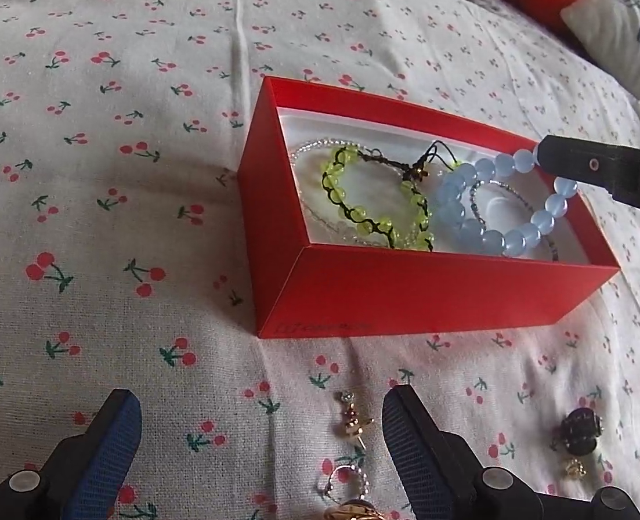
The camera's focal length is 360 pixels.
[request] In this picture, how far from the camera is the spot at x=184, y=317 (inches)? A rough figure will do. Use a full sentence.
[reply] The estimated depth of the spot at x=184, y=317 from the camera is 6 inches.
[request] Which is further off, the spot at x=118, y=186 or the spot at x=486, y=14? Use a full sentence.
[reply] Of the spot at x=118, y=186 and the spot at x=486, y=14, the one with the larger depth is the spot at x=486, y=14.
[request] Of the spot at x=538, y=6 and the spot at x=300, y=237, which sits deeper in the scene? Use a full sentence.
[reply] Of the spot at x=538, y=6 and the spot at x=300, y=237, the one with the larger depth is the spot at x=538, y=6.
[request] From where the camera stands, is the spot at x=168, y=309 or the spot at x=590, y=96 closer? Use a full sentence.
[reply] Looking at the spot at x=168, y=309 and the spot at x=590, y=96, what sits nearer the lens is the spot at x=168, y=309.
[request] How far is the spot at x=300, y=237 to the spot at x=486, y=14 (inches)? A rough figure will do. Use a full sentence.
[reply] The 3D distance between the spot at x=300, y=237 and the spot at x=486, y=14 comes to 21 inches.
